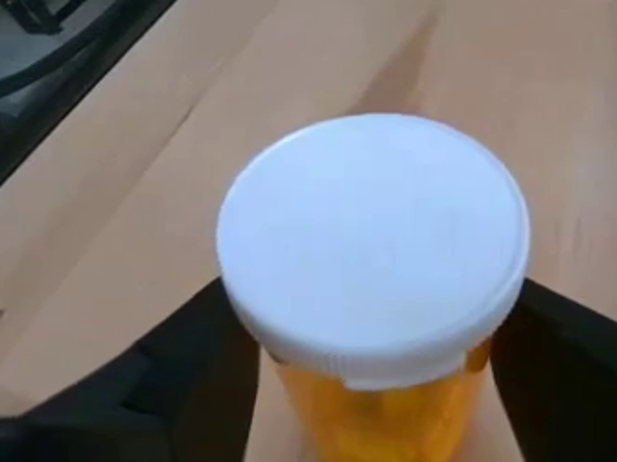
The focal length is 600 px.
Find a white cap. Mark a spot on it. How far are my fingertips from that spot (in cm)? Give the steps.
Where the fingertips would meet: at (383, 288), depth ≈ 10.9 cm
White cap: at (372, 238), depth ≈ 8.0 cm
Forward = object depth - fingertip depth = 8.0 - 10.9 = -2.9 cm
Right of the fingertips ≈ -0.4 cm
Down from the fingertips ≈ -1.2 cm
Distance = √(forward² + right² + down²) = √((-2.9)² + (-0.4)² + (-1.2)²) = 3.2 cm
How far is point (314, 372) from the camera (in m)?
0.075
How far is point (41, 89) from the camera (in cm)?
24.0
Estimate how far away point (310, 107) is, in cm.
21.1
